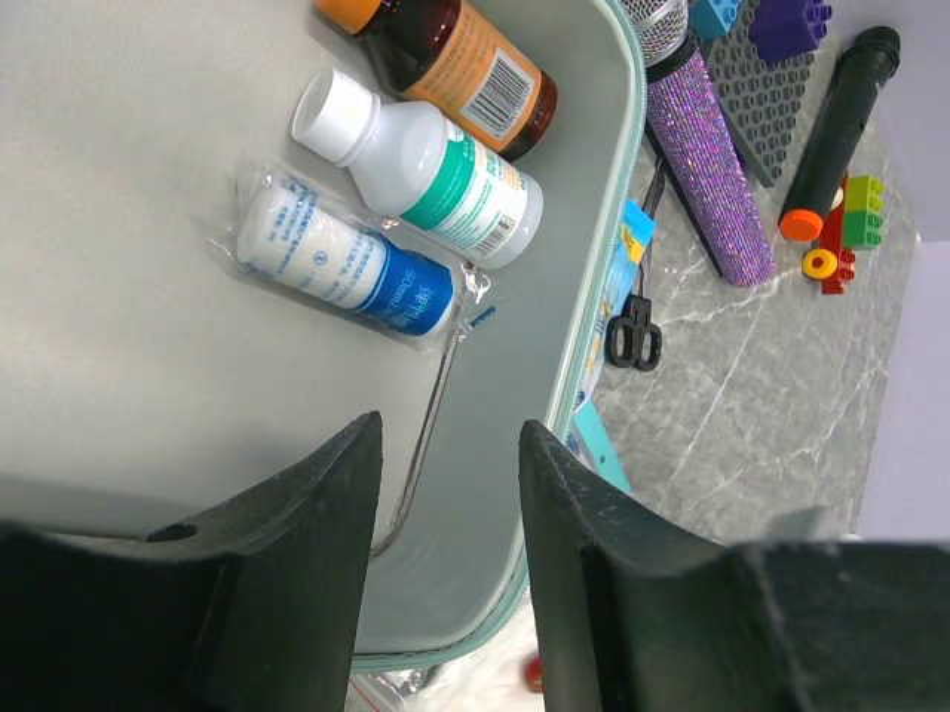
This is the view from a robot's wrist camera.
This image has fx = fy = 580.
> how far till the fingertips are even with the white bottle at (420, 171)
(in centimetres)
11 centimetres
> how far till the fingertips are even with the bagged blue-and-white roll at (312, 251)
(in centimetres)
7 centimetres
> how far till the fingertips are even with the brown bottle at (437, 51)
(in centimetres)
14 centimetres
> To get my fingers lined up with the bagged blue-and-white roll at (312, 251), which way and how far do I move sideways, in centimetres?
5 centimetres to the left
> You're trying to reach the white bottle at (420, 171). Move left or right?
left
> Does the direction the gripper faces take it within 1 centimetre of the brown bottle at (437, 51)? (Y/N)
N
